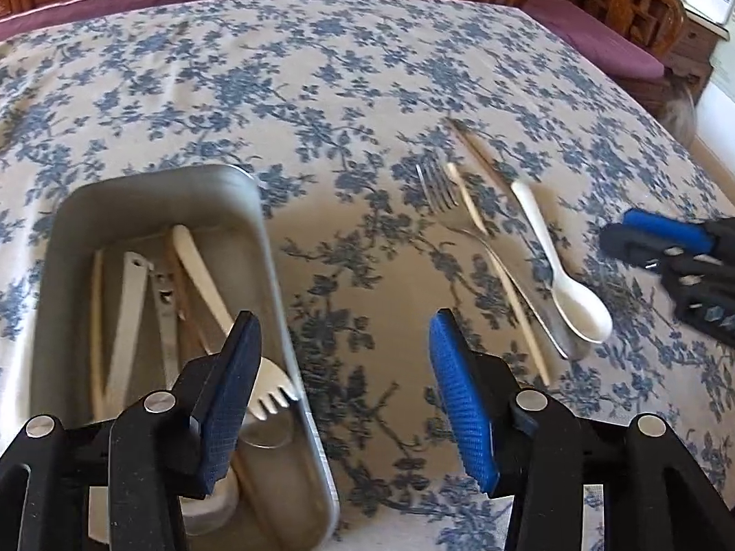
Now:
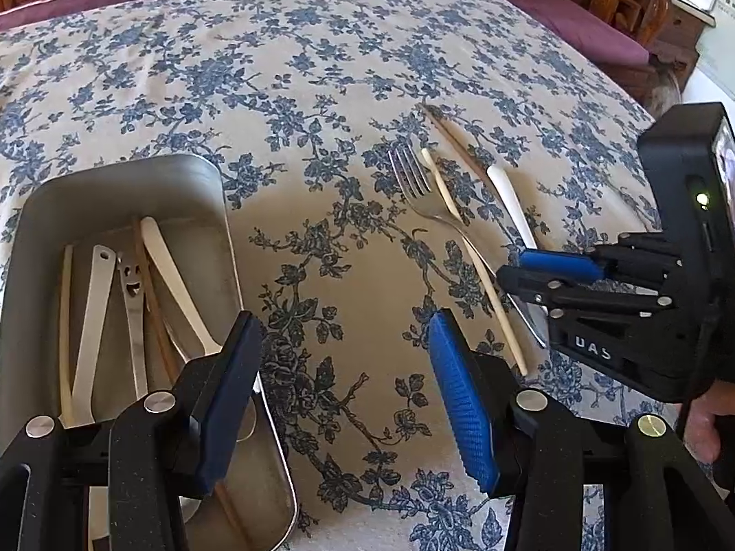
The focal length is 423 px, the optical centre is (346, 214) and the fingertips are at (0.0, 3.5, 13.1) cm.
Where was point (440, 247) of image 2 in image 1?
[467, 260]
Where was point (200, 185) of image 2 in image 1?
[231, 195]
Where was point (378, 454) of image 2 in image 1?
[407, 460]
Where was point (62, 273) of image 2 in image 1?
[93, 279]
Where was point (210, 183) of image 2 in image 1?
[241, 192]
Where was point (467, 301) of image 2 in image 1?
[493, 313]
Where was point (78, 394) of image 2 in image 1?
[111, 400]
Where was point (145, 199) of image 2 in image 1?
[177, 207]
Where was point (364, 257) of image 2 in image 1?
[394, 268]
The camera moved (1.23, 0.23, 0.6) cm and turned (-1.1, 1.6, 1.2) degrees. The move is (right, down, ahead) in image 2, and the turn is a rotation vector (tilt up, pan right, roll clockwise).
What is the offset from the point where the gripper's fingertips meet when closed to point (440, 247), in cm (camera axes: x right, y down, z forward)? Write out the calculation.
In image 1: (467, 260)
Lens distortion: too large to triangulate
Depth by eye: about 27.2 cm
Right of the camera = (x - centre x) * depth / focal length = (440 - 346) * 27.2 / 423 = 6.0 cm
Down from the camera = (y - centre y) * depth / focal length = (247 - 214) * 27.2 / 423 = 2.1 cm
Offset = (right, down, depth) - fingertips = (6.0, 2.1, 27.2) - (0.0, 3.5, 13.1) = (6.0, -1.4, 14.1) cm
Between the fingers? no
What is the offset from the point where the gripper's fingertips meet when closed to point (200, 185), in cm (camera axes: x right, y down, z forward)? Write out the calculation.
In image 1: (231, 195)
Lens distortion: too large to triangulate
Depth by eye: about 24.1 cm
Right of the camera: about -8.7 cm
Down from the camera: about -1.7 cm
Offset = (right, down, depth) - fingertips = (-8.7, -1.7, 24.1) - (0.0, 3.5, 13.1) = (-8.7, -5.2, 11.0) cm
Between the fingers? no
